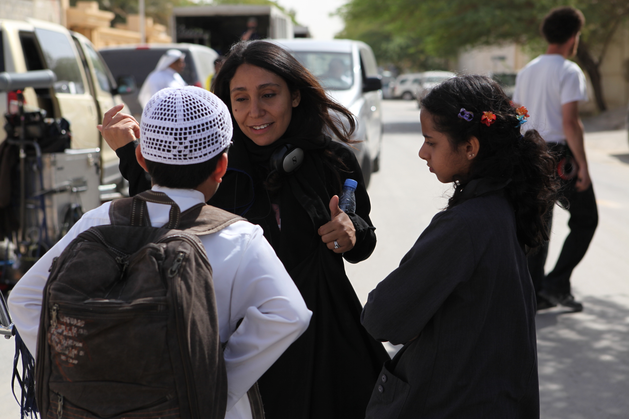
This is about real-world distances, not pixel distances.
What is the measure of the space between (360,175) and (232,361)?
1112 mm

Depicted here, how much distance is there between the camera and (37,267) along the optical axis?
58.1 inches

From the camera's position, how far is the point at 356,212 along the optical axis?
7.71 ft

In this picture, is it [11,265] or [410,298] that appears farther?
[11,265]

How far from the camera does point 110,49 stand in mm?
11336

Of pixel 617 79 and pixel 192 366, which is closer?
pixel 192 366

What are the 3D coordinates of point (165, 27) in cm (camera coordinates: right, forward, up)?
(-1062, 4262, 1294)

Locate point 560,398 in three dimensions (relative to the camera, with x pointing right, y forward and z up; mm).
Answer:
(1395, 3402, -1072)

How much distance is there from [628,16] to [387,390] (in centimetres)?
2368

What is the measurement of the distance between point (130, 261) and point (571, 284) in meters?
4.87

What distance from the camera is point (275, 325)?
4.73 feet

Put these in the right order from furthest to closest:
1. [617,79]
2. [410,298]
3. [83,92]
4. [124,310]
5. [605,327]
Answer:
1. [617,79]
2. [83,92]
3. [605,327]
4. [410,298]
5. [124,310]

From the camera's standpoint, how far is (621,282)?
534 centimetres

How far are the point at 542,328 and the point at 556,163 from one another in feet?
8.68

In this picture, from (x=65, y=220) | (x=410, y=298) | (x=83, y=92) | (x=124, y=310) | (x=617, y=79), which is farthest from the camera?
(x=617, y=79)

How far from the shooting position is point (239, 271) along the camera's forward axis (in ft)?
4.71

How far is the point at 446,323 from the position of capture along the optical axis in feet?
5.46

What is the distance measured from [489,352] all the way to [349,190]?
2.69 feet

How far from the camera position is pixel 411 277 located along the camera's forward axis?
163cm

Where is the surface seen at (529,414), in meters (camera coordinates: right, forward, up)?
(0.64, 1.77, -0.61)

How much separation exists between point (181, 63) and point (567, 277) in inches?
271

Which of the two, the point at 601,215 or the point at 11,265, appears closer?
the point at 11,265

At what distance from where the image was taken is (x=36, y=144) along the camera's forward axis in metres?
4.84
